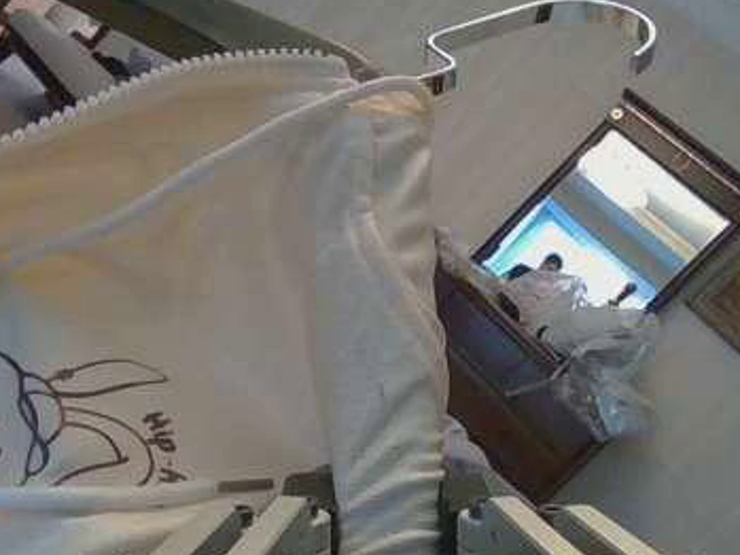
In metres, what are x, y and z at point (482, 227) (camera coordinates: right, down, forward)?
(0.482, -0.214, 3.621)

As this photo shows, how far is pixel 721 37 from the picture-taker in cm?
346.0

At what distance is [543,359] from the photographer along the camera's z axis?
2.956 meters

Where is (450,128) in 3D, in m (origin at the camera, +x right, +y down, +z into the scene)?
(0.352, -0.659, 3.705)

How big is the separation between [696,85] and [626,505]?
172.0 cm

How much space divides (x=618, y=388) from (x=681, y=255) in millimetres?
721

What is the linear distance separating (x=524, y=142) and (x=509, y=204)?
278mm

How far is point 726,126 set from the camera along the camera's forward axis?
11.126 feet

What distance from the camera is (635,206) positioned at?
11.175 feet

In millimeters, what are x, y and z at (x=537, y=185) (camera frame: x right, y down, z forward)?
(709, -391, 3571)

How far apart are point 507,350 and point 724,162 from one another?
3.897 ft

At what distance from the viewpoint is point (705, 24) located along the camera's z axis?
349.0cm

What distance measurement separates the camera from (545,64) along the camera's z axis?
3667 millimetres

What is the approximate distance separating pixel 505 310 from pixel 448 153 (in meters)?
0.877

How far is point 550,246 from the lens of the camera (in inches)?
137.03

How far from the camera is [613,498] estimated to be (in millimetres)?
3240

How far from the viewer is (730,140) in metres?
3.375

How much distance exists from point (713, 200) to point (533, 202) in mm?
698
